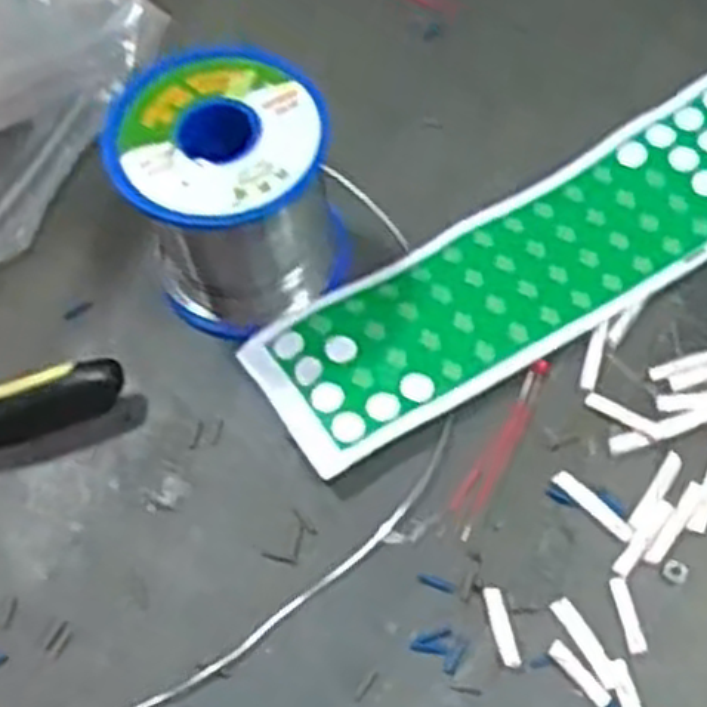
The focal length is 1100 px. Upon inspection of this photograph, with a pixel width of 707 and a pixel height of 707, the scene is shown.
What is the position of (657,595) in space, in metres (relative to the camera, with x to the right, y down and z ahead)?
(0.091, 0.072, 0.316)

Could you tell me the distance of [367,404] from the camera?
35.3 cm

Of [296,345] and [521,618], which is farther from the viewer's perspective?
[296,345]

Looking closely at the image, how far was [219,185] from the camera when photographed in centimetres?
33.7

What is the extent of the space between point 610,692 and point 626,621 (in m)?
0.022

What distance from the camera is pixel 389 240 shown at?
0.391m

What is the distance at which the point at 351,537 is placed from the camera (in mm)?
338

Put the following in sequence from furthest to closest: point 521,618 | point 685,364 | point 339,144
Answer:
1. point 339,144
2. point 685,364
3. point 521,618

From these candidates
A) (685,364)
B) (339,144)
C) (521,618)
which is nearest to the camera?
(521,618)

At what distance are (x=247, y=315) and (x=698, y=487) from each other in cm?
16.1

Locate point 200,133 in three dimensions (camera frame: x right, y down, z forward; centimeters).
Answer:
(-4.5, -6.5, 34.7)

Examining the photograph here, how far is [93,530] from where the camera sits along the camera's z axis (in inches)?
13.76

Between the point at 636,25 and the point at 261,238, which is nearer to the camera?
the point at 261,238

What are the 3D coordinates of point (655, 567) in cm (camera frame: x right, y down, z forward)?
(9.1, 6.4, 32.0)

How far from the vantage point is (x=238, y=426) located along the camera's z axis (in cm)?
36.2

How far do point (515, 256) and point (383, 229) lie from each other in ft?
0.155

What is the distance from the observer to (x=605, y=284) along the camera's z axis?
37.4cm

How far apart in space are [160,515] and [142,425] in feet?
0.107

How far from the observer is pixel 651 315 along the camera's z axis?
1.206ft

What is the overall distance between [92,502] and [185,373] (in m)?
0.053

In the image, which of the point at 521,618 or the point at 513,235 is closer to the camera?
the point at 521,618

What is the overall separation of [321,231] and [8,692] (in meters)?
0.177

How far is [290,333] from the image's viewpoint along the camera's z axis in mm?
373
